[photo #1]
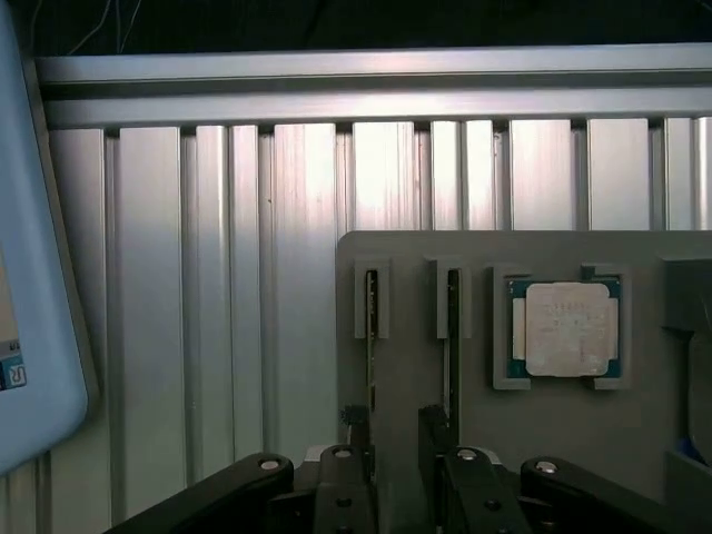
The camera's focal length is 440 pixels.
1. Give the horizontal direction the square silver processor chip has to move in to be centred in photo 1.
left
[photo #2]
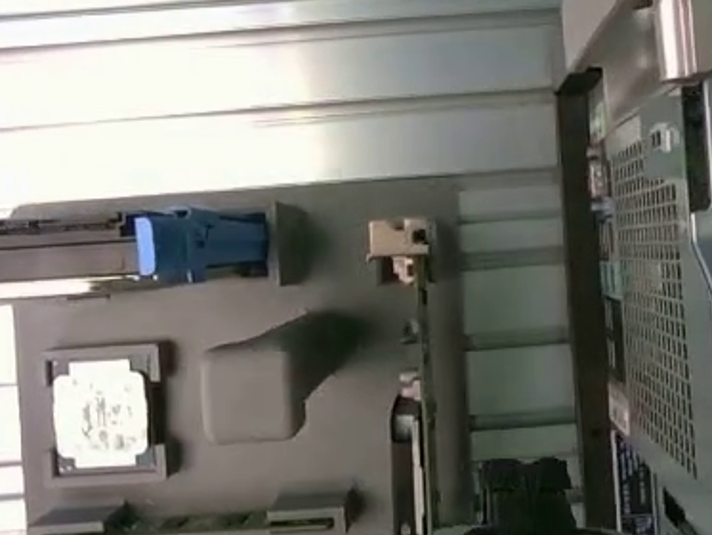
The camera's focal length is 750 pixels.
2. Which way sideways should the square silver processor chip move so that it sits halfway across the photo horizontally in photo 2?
right
